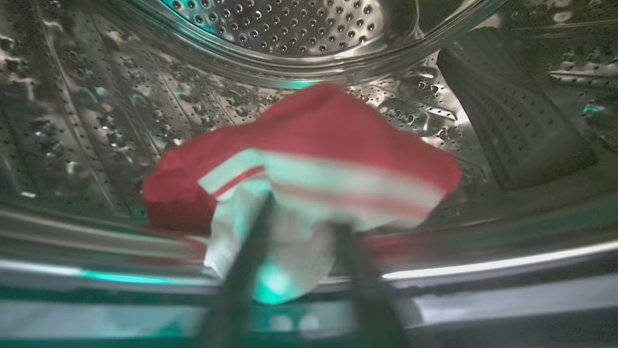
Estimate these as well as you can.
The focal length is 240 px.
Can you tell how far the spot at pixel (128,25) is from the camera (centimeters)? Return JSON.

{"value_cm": 24.2}

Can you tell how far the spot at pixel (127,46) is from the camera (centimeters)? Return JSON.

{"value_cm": 23.9}

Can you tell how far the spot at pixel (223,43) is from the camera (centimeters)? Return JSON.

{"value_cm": 29.5}

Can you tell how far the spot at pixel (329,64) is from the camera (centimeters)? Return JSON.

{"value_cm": 32.0}

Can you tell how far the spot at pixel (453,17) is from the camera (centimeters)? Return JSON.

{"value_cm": 26.1}

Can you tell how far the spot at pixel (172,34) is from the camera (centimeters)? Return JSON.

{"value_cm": 26.9}

